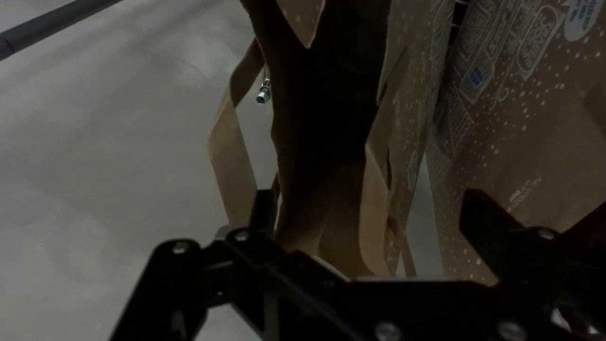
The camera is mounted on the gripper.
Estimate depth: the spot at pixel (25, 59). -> Around 25.7 in.
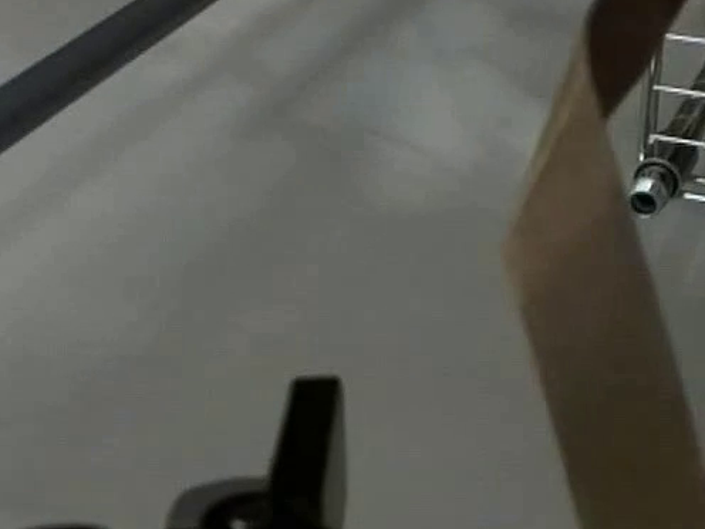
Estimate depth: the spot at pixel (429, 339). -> Around 26.5 in.
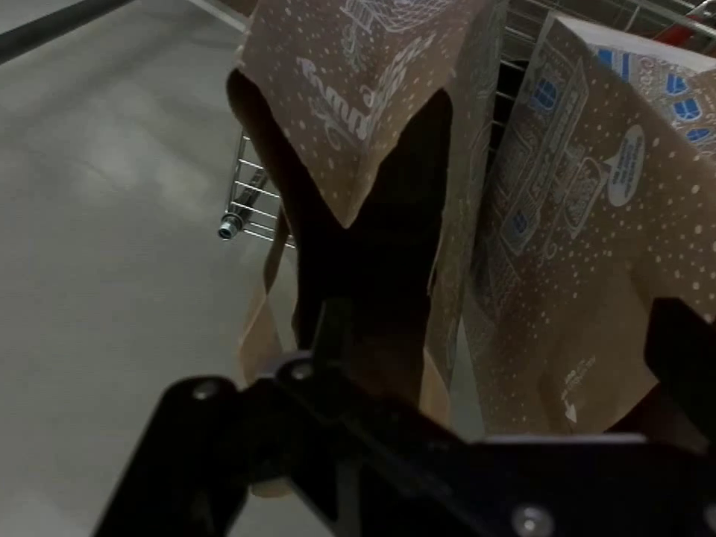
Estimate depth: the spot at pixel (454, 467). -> Around 3.1 in.
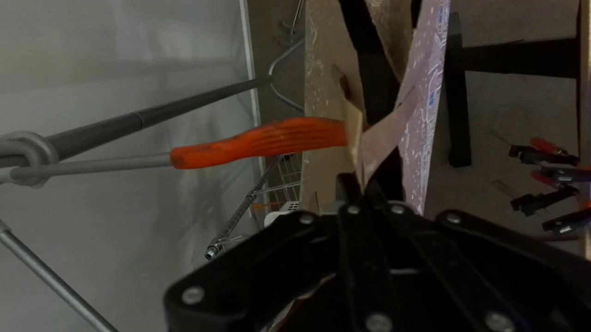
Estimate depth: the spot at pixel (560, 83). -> Around 57.0 in.
